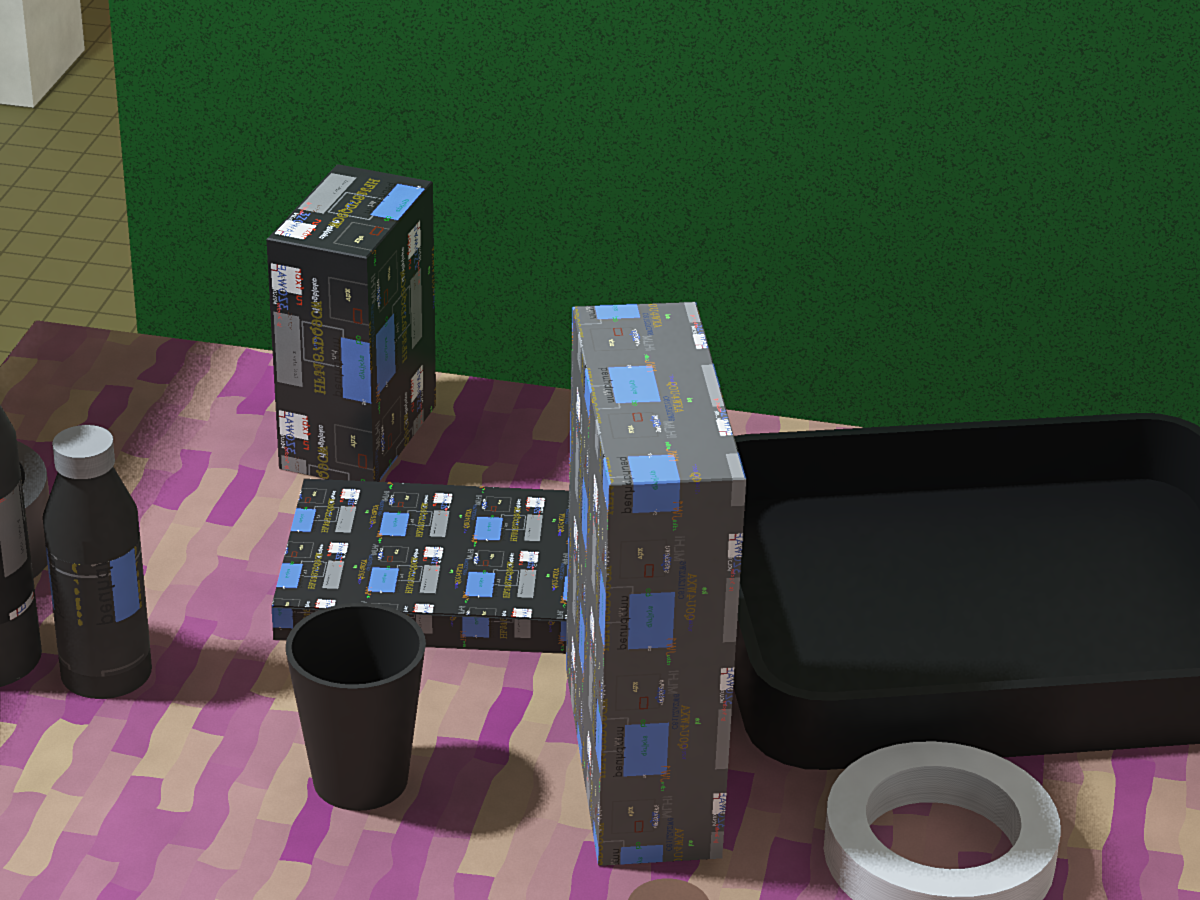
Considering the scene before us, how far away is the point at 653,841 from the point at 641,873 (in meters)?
0.017

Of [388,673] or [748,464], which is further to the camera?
[748,464]

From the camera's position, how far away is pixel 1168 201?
171.7 centimetres

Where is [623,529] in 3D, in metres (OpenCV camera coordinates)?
(0.011, 0.036, 1.180)

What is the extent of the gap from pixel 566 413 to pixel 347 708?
1.318 ft

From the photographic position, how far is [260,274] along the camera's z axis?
189.3cm

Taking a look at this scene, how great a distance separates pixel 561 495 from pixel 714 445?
1.094 feet

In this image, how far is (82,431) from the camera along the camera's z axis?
1.337m

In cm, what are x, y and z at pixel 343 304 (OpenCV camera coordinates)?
(-14.5, -8.2, 149.4)

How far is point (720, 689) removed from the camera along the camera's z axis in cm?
123.7

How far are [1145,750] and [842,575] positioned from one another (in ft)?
0.680

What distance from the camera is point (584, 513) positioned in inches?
50.44

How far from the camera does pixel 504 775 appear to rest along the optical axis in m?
1.346

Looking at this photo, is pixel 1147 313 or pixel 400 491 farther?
pixel 1147 313

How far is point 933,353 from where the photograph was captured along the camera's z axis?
5.954 feet

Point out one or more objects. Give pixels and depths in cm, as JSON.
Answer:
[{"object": "tray", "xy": [970, 587], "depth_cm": 148.5}]

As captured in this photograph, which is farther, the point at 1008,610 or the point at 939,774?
the point at 1008,610

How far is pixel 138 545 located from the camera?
1361 mm
